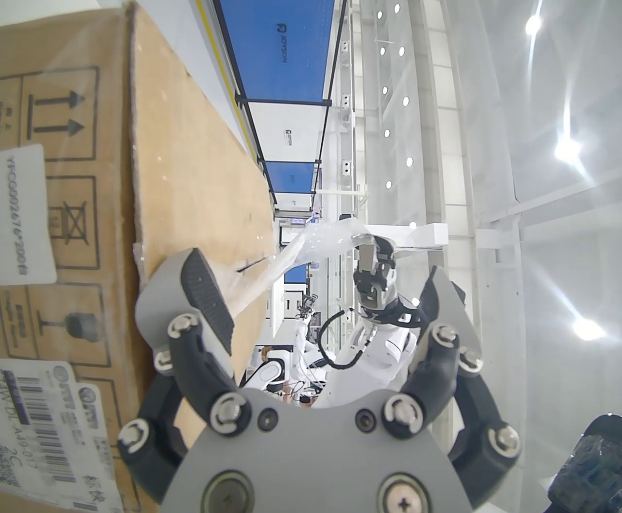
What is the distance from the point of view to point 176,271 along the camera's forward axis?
3.38 inches

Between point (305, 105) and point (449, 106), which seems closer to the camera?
point (305, 105)

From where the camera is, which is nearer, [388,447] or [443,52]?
[388,447]

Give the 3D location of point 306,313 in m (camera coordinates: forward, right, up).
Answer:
(1.791, -0.089, -0.442)

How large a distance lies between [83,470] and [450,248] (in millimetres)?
6141

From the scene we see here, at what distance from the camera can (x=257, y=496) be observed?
4.5cm

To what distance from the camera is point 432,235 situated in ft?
17.446

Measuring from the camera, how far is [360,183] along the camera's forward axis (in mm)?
6920

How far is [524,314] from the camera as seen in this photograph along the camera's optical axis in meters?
4.061

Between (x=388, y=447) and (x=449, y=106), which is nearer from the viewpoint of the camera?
(x=388, y=447)

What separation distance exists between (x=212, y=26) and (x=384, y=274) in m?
2.670

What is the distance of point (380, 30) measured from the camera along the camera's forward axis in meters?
6.556

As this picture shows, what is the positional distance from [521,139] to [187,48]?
532.9 centimetres

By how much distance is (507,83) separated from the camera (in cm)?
413.2

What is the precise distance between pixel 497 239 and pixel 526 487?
15.552 ft

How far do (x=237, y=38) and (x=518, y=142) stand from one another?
4947 mm

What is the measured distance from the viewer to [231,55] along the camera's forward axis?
2139 millimetres

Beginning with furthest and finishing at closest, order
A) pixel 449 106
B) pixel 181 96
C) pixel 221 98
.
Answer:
pixel 449 106 > pixel 221 98 > pixel 181 96

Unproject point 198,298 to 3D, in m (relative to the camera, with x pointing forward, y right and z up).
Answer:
(0.087, -0.046, -0.016)

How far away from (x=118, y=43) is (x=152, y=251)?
0.073 m

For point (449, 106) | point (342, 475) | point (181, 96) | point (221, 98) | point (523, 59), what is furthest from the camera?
point (449, 106)

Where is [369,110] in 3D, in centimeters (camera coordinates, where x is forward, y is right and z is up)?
(685.2, 152.9, 438.7)

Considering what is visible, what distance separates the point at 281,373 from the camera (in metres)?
1.906
